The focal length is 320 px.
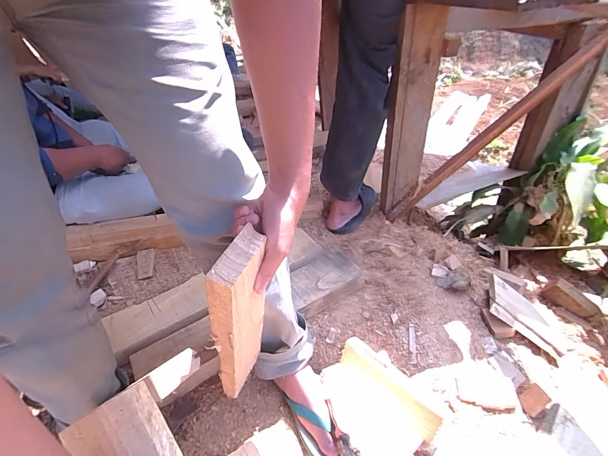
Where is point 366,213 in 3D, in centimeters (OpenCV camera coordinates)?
(22.0, -5.2, 114.5)

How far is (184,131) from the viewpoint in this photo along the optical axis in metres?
0.381

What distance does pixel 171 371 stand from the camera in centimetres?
38.6

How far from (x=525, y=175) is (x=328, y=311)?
0.929 m

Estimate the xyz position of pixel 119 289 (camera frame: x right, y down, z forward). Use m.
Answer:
(-0.535, 0.178, 0.941)

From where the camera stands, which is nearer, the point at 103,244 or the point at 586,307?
the point at 586,307

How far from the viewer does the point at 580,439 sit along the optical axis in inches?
23.23

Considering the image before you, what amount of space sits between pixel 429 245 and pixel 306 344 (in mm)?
552

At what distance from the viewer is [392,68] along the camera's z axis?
2.683 feet

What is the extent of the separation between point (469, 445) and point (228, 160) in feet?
2.136

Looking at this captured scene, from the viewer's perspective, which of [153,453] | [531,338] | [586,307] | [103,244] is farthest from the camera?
[103,244]

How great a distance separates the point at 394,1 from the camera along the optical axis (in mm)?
700

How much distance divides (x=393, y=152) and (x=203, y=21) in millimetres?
700

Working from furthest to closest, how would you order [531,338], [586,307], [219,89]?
[586,307], [531,338], [219,89]

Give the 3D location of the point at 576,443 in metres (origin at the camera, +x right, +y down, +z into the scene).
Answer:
(0.492, 0.388, 0.585)

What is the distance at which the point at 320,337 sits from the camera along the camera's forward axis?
0.764 metres

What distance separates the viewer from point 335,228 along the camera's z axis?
1092 mm

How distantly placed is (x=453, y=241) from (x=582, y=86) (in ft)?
1.986

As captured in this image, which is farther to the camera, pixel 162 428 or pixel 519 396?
pixel 519 396

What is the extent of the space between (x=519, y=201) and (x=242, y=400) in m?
1.119

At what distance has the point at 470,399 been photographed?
2.102ft

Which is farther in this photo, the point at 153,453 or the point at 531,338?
the point at 531,338

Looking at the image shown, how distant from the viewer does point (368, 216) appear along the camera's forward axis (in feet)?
3.725
